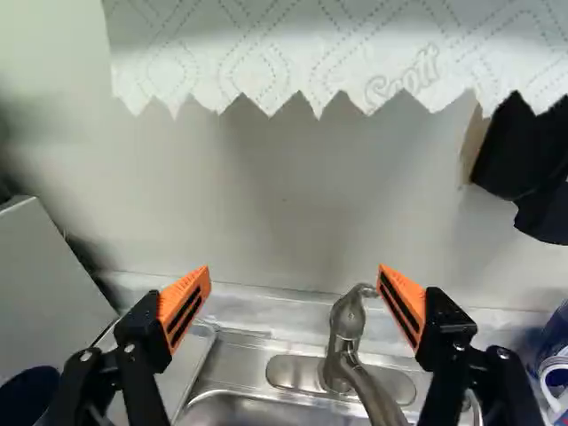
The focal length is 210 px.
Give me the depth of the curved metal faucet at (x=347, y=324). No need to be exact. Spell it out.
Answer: twenty-eight centimetres
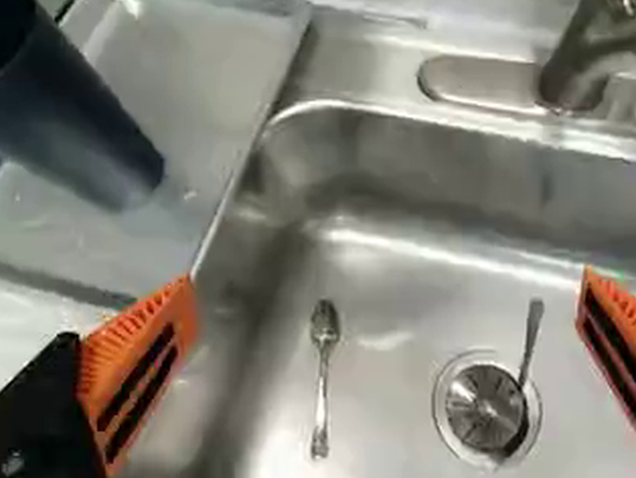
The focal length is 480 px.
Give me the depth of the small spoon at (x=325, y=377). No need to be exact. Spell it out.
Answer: fifty-six centimetres
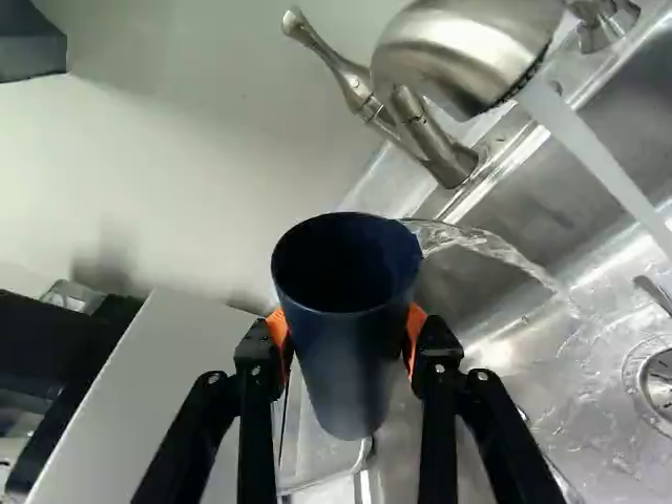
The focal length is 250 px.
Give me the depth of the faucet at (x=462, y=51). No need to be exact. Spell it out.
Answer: ten centimetres
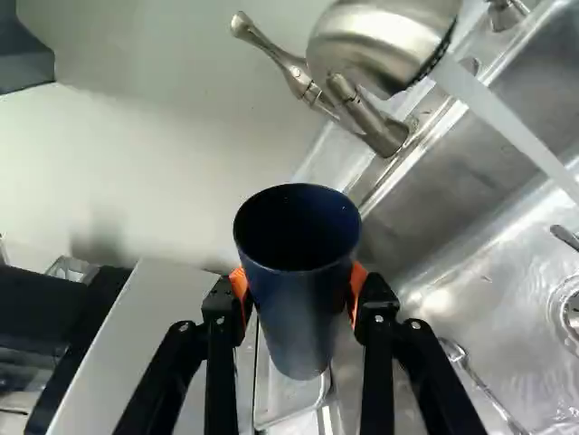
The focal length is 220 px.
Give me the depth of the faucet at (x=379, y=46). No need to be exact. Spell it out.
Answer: ten centimetres
